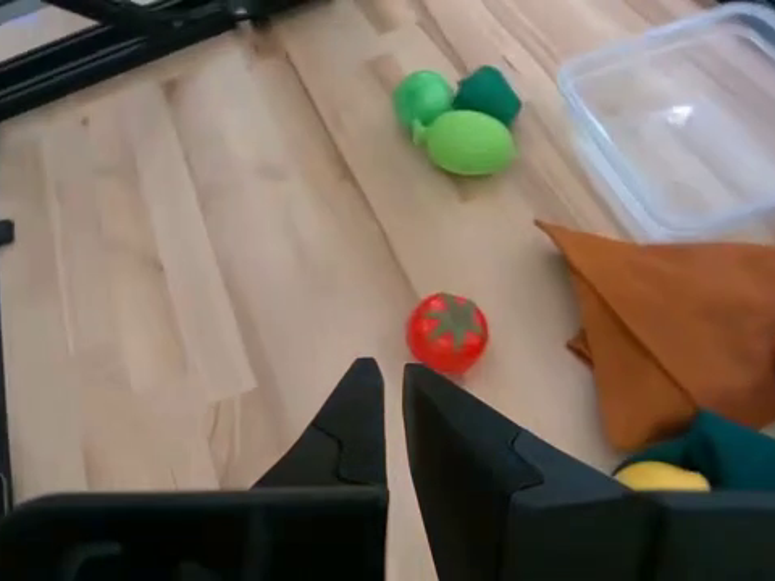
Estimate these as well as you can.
**Question:** Which side of the yellow lemon, right or left as the camera sees it, would you poke so that it slides farther from the tomato seen at (446, 330)?
**Answer:** left

**Question:** A pointer held at the yellow lemon should indicate the tomato seen at (446, 330). Which way in the image does it aim horizontally, right or left?
**Answer:** left

**Question:** If the camera had to face away from the orange cloth seen at (698, 309), which way would it rotate, left or right?
**Answer:** left

**Question:** If the items were numbered upward starting from the bottom of the picture, which of the tomato seen at (446, 330) or the yellow lemon gets the smaller number?
**Answer:** the yellow lemon

